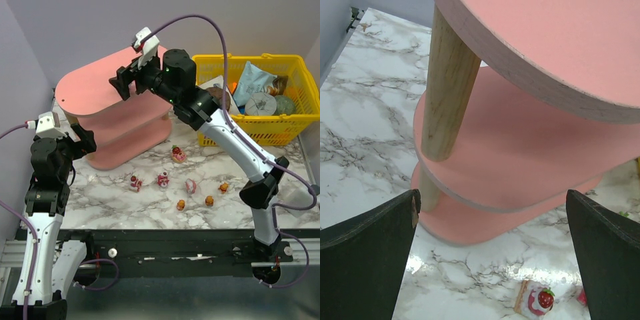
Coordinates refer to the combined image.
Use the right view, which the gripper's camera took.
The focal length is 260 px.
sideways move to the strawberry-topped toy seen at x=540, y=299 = right 5.6 cm
